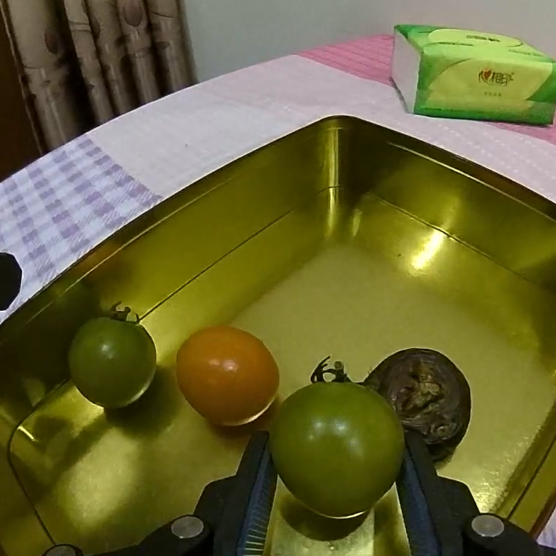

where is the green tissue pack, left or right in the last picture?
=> right
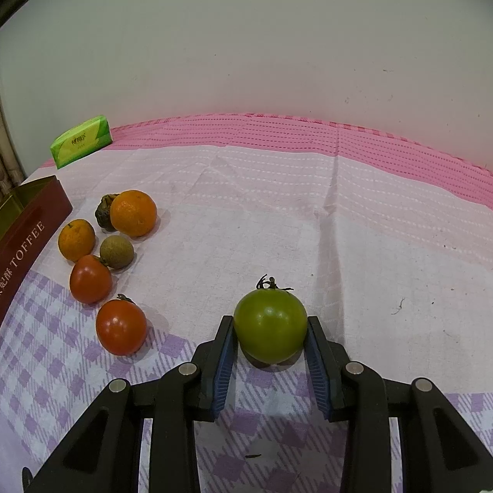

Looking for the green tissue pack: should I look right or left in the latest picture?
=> left
